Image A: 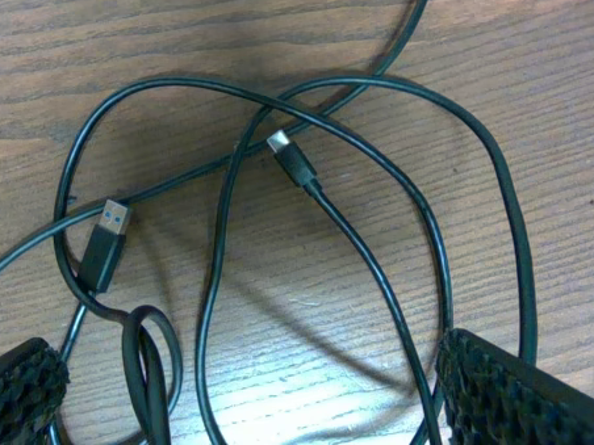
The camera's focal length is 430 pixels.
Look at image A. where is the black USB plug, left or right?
left

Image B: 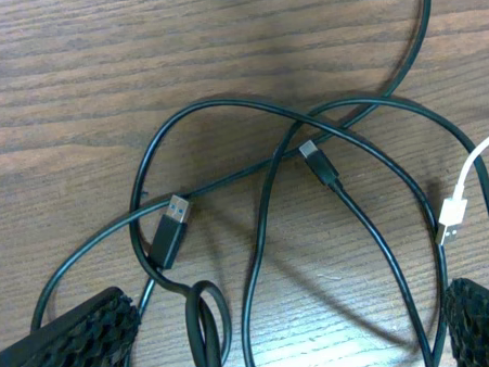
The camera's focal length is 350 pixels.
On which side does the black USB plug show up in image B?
left

